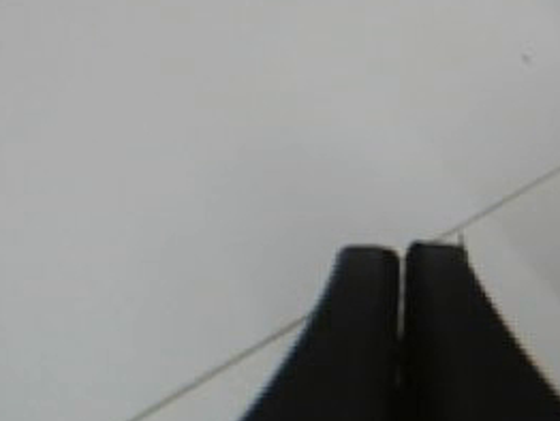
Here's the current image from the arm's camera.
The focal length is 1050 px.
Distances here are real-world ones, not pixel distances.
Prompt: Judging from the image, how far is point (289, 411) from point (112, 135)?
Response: 73.4 centimetres

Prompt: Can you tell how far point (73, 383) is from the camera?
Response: 69.3 centimetres

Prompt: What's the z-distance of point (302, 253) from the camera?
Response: 71.8 centimetres

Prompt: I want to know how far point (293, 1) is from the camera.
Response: 86.1 centimetres

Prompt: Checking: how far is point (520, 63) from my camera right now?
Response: 78.1 centimetres

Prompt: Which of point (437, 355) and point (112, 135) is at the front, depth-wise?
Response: point (437, 355)

